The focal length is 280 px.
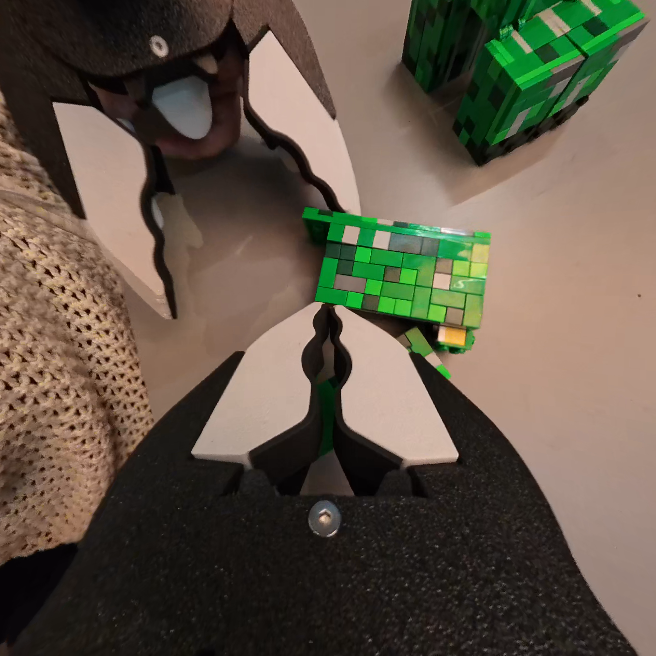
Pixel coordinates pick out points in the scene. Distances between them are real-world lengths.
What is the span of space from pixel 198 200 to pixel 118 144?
85 mm

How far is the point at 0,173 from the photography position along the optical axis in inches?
6.50

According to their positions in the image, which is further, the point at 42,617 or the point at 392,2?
the point at 392,2

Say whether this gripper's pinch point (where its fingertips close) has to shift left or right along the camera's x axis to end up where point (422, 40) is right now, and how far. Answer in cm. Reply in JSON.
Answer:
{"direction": "right", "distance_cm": 5.8}

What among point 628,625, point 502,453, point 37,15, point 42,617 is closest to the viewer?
point 42,617

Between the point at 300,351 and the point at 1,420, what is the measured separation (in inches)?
6.68

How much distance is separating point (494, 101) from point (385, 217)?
3.04 inches

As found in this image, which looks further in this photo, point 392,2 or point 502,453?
point 392,2

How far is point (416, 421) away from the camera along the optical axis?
2.82 inches

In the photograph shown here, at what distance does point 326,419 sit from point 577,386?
0.455 ft

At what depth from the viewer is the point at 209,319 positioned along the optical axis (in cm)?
18.0

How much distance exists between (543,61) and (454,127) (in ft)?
0.173

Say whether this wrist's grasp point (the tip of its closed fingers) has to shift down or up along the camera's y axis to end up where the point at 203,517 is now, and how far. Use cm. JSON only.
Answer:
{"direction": "down", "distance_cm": 4.4}

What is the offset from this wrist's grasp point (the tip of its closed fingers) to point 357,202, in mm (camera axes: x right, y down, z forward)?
(16, -60, 9)

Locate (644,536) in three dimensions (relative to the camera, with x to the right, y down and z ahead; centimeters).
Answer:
(15.6, 10.3, 13.6)

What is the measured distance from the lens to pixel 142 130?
14.4cm

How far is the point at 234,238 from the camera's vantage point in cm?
18.8

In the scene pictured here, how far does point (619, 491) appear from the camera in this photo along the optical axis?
0.140 m

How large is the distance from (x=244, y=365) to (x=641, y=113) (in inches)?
10.87

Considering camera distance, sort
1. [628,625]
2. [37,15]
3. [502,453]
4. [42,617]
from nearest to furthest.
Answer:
[42,617] → [502,453] → [37,15] → [628,625]

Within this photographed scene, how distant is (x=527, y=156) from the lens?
0.572 feet

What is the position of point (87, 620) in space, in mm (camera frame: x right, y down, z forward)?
(-34, 41, 38)

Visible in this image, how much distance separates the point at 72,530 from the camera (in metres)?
0.232

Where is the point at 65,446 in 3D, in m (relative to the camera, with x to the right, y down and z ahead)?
(-0.172, 0.078, 0.180)

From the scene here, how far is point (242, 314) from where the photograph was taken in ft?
0.586

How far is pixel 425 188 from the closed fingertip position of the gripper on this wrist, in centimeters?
10.8
